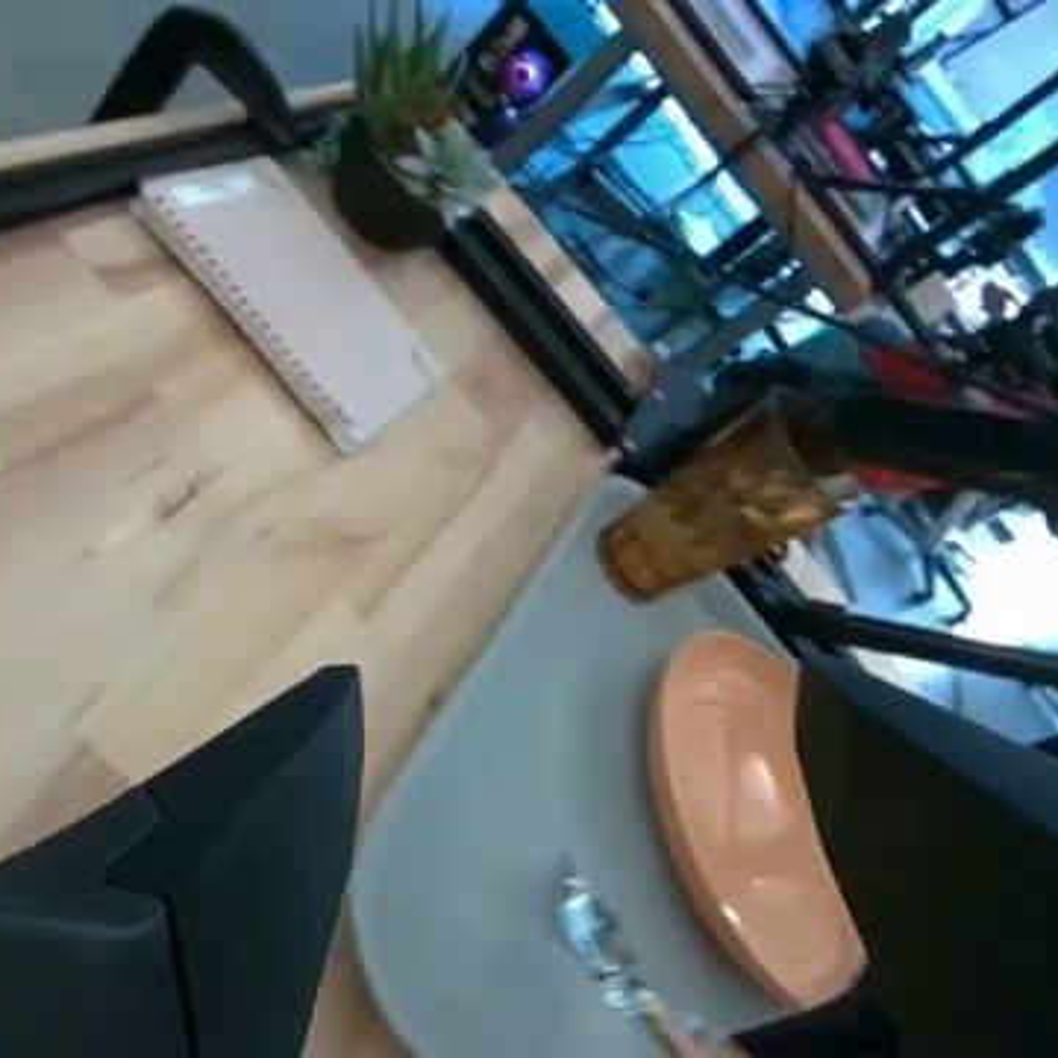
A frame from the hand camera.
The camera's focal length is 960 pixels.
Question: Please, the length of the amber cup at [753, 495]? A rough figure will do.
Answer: Looks like 17 cm.

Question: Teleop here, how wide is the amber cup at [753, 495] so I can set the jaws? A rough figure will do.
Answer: Approximately 8 cm.

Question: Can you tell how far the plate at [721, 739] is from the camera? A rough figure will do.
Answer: That's 65 cm.

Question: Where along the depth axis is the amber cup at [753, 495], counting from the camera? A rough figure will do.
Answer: Depth: 60 cm.

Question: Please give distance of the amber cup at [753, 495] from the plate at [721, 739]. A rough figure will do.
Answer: They're about 17 cm apart.

